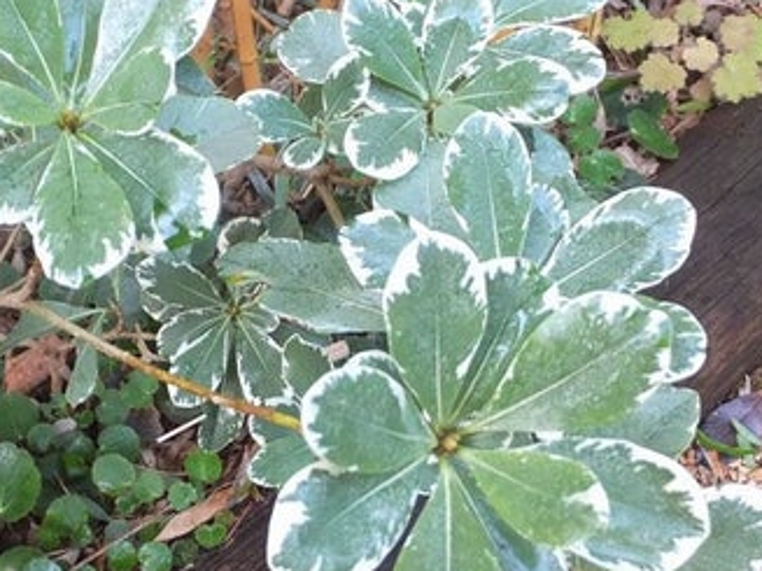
line length the twig near (161, 371) to the dry fallen leaf near (196, 516): 0.227 m
camera depth of the dry fallen leaf near (196, 516): 0.829 m
the twig near (161, 371) z-depth: 0.615 m
relative depth pixel (739, 290) wrt pixel (504, 308): 0.366 m
pixel (739, 385) camera distance: 0.928 m
pixel (504, 308) distance from pixel (758, 455): 0.420 m
point-to-point distance pixel (739, 290)–pixel (739, 385): 0.052 m
